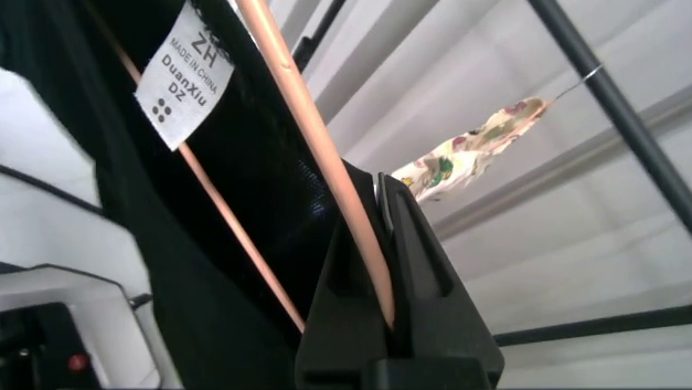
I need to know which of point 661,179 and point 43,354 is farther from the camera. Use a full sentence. Seen from the camera, of point 661,179 and point 43,354 the further one is point 43,354.
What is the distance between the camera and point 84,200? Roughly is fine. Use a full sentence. Looking through the camera, point 84,200 is about 105 centimetres away.
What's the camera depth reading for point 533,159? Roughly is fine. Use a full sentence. The distance between the camera and point 533,159 comes out to 90 centimetres.
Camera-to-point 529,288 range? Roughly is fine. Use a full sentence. Point 529,288 has a depth from the camera of 97 centimetres.
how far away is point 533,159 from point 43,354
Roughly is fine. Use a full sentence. Point 43,354 and point 533,159 are 120 centimetres apart.
